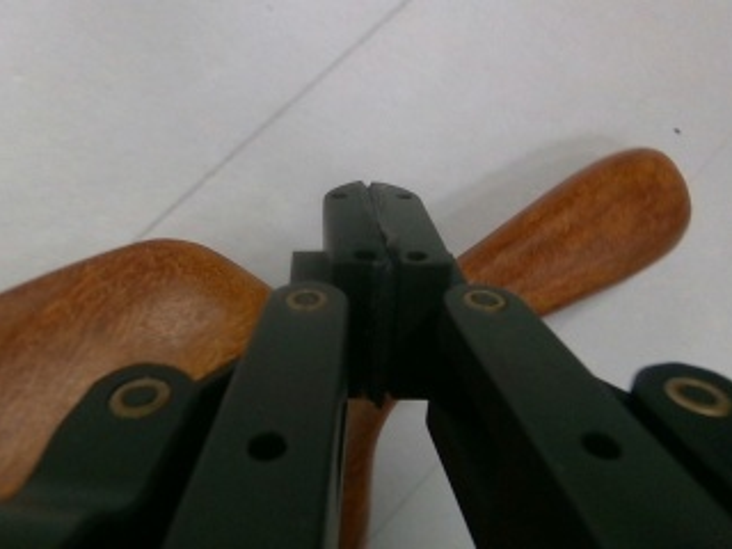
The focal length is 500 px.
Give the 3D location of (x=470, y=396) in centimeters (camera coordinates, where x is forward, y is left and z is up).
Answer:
(7.1, -1.5, -1.7)

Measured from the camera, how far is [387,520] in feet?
0.412

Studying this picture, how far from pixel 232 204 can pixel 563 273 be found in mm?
80

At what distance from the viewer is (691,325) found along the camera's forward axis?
148 mm

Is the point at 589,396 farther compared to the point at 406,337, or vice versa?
the point at 406,337

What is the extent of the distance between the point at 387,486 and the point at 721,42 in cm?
16.1

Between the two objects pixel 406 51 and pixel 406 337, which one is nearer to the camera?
pixel 406 337

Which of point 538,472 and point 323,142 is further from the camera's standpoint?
point 323,142

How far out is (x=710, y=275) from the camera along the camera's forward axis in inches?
5.89

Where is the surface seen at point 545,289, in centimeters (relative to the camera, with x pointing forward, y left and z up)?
(11.7, -4.1, -0.3)

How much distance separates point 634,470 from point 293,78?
0.111 metres

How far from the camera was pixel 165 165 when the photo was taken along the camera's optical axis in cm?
11.7

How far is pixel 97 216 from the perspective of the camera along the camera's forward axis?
114 millimetres

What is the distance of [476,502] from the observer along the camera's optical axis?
0.073m

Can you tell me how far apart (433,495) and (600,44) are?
0.435 feet

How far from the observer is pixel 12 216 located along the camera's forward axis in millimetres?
109

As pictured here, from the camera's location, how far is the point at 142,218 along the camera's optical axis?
11.6 cm
